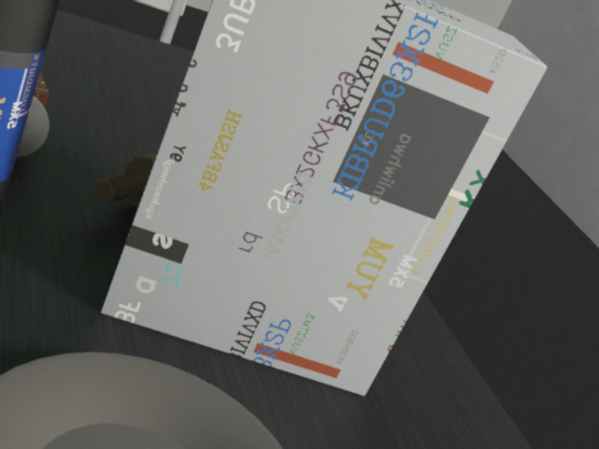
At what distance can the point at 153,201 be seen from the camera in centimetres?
40.2

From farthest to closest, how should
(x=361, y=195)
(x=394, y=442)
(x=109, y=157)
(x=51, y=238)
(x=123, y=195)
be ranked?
(x=109, y=157) → (x=123, y=195) → (x=51, y=238) → (x=394, y=442) → (x=361, y=195)

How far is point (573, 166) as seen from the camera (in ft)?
14.287

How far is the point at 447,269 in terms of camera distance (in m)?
3.022

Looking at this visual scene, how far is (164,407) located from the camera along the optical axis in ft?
1.221

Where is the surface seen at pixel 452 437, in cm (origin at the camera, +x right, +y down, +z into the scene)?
(8.8, 12.3, 46.2)

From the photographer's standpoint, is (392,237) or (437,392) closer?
(392,237)

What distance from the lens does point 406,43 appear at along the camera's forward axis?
0.371 m

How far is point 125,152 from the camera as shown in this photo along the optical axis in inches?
24.35

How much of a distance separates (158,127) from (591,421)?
2146 mm

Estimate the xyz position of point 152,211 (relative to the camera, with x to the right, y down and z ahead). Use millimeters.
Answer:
(-74, -6, 405)

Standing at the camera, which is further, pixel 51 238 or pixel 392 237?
pixel 51 238

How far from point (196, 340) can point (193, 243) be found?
0.061 m

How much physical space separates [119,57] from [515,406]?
6.156 ft

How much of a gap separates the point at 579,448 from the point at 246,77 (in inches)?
86.50

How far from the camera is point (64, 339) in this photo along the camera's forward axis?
40.2cm

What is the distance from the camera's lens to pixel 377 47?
1.217 ft
